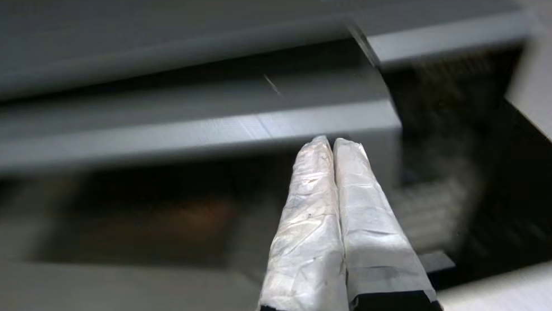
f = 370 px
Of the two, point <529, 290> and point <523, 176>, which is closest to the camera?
point <529, 290>

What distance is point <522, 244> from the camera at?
35.6 centimetres

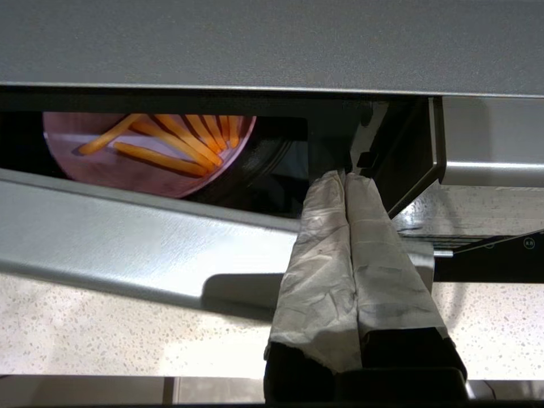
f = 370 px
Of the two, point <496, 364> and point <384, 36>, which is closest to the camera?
point <384, 36>

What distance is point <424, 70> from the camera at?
11.9 centimetres

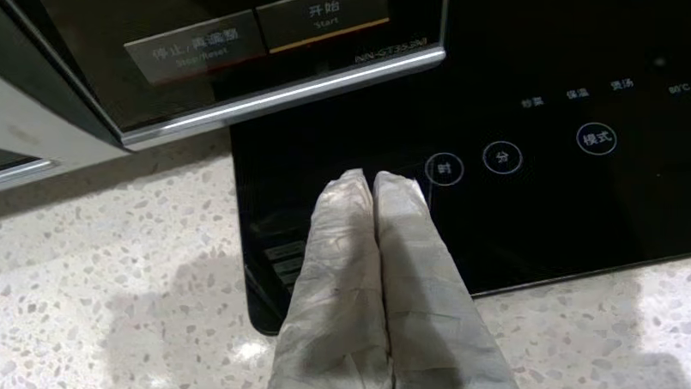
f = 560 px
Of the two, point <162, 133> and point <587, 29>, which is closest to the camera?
point <162, 133>

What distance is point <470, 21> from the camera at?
21.4 centimetres

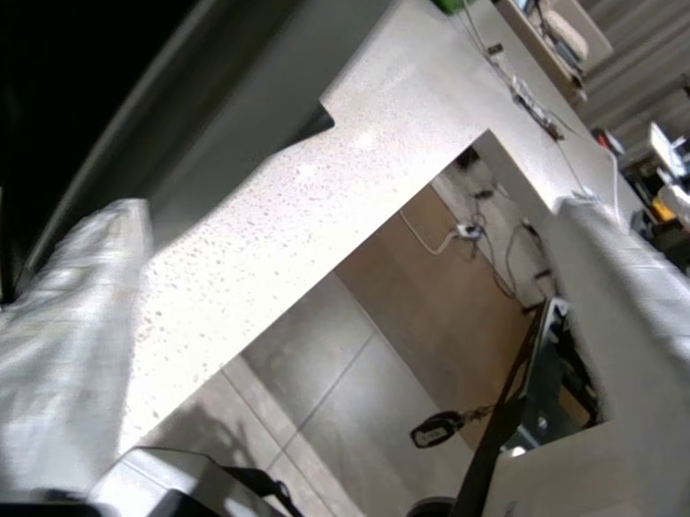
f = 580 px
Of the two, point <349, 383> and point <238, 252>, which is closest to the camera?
point <238, 252>

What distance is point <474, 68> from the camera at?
88.1 centimetres

